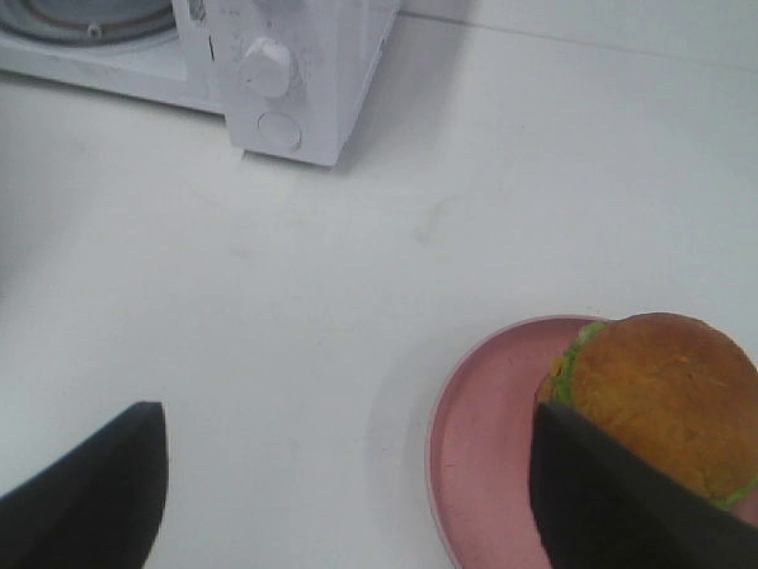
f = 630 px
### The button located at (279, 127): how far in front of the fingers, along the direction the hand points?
40.9 cm

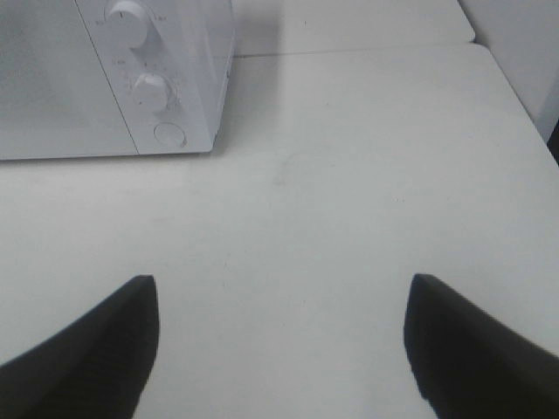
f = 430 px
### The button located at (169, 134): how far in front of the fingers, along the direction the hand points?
40.5 cm

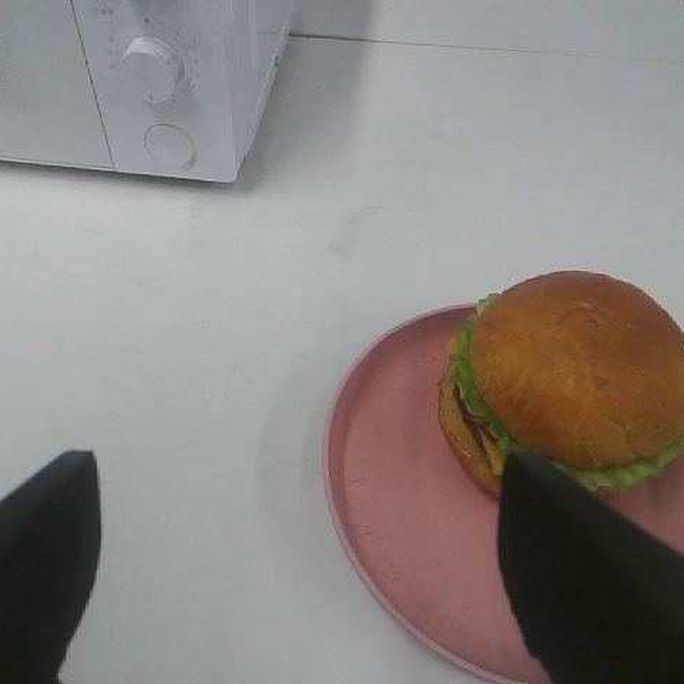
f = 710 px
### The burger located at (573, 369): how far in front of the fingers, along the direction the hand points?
17.7 cm

